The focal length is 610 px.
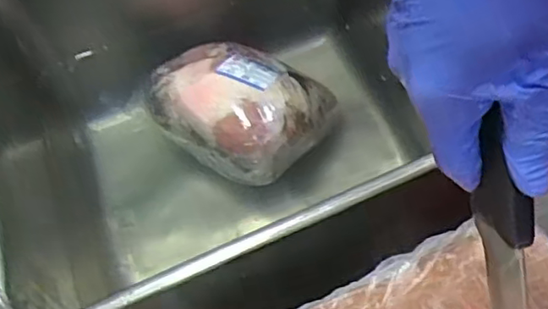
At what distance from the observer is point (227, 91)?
107.5cm

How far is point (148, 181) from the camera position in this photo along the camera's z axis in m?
1.12

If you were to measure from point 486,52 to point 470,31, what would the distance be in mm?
11

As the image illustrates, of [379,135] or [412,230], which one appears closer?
[412,230]

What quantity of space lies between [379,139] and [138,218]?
476 millimetres

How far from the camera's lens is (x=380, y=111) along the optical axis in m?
1.16

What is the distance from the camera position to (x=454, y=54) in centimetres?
24.2

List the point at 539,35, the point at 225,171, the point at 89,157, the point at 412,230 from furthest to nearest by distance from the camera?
the point at 89,157
the point at 225,171
the point at 412,230
the point at 539,35

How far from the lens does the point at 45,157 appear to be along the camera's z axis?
1.12m

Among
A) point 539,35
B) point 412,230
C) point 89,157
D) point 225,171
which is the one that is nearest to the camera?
point 539,35

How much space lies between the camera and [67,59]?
120.7 centimetres

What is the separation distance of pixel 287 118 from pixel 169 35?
1.590ft

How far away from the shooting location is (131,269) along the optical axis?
1.11 m

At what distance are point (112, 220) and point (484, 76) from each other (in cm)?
98.2

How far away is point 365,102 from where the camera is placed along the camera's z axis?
1.18 metres

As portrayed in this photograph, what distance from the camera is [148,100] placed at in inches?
44.95

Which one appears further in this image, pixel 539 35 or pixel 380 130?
pixel 380 130

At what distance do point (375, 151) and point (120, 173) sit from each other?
0.48 m

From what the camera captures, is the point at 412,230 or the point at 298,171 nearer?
the point at 412,230

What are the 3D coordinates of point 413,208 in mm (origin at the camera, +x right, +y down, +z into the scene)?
(190, 73, 820)

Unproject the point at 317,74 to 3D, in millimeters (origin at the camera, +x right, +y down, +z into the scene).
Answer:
(86, -157, 1208)

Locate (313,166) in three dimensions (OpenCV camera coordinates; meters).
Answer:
(0.075, 0.022, 1.154)

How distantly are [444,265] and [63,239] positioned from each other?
0.75m
